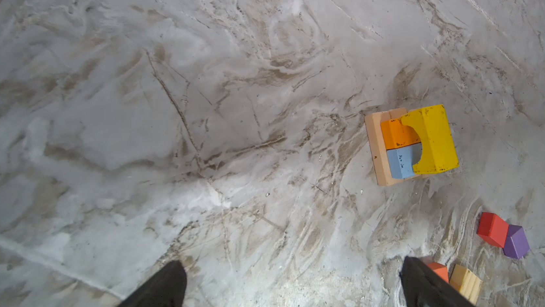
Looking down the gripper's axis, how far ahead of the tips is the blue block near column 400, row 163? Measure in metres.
0.132 metres
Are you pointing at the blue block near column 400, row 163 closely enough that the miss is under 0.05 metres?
no
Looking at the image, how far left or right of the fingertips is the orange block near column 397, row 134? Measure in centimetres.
right 10.7 centimetres
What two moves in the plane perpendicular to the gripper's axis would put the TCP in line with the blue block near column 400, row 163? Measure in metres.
right 0.108 metres and down 0.026 metres
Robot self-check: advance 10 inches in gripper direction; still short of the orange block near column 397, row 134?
no
